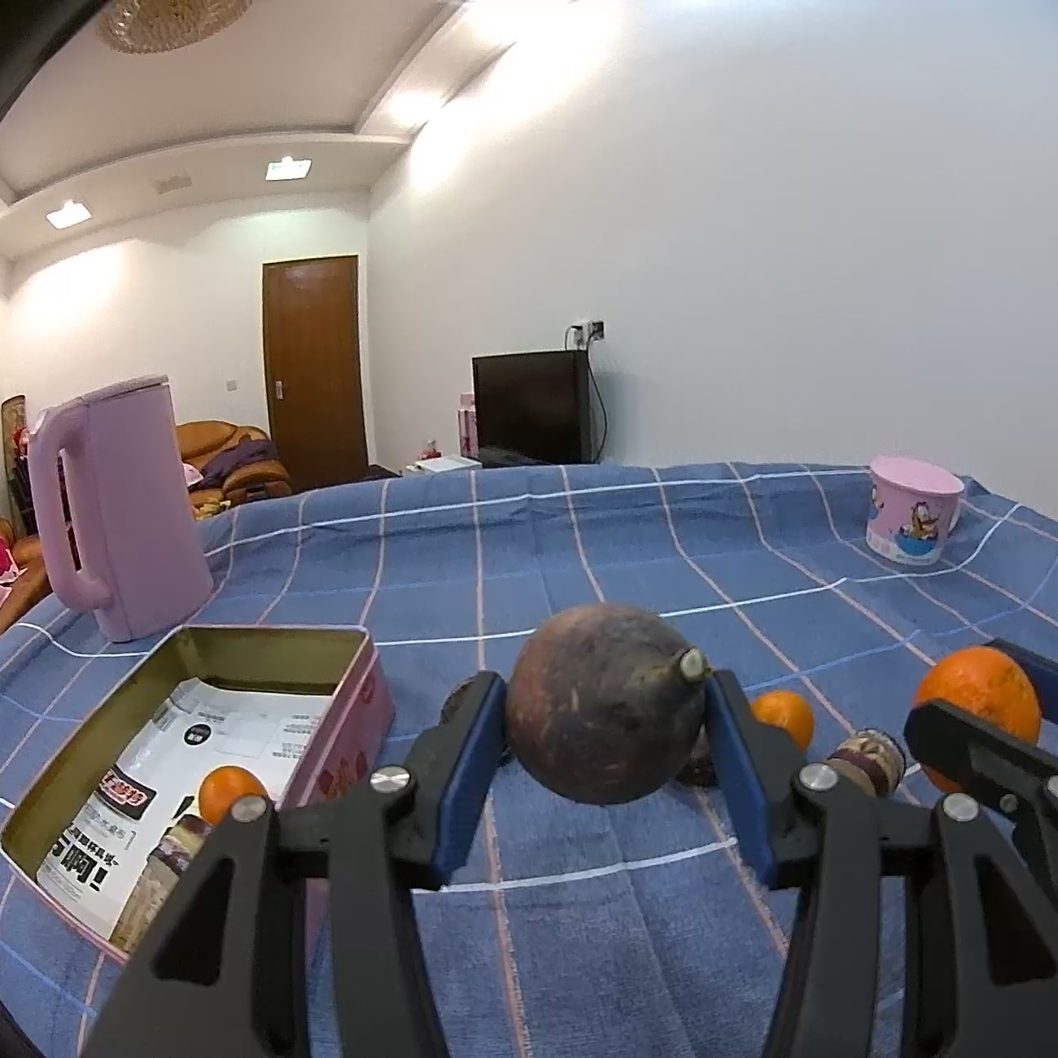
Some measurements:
<question>How does the tin at (351,737) compare with the dark purple-brown round fruit at (599,705) in distance from the camera? Answer closer or farther.</question>
<answer>farther</answer>
<question>Compared with the tin at (351,737), which side is the dark purple-brown round fruit at (599,705) on in the image, left or right?</question>
<answer>right</answer>
<question>So the gripper opens to 2 centimetres. Is the dark purple-brown round fruit at (599,705) too wide for it?</question>
<answer>Yes.</answer>
